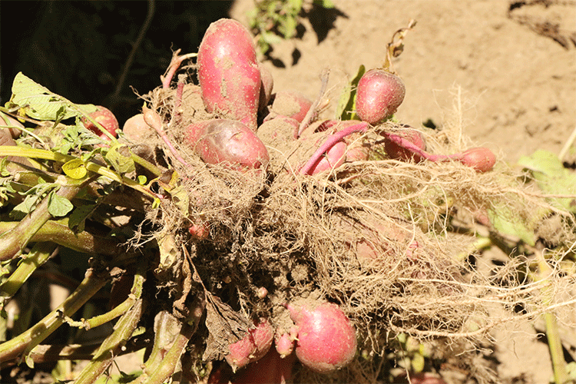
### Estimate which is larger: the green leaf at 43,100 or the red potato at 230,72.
red potato

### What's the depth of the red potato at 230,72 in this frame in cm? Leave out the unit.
64.3

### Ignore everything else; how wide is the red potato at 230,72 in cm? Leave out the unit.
6.0

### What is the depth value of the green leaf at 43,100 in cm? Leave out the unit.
55.5

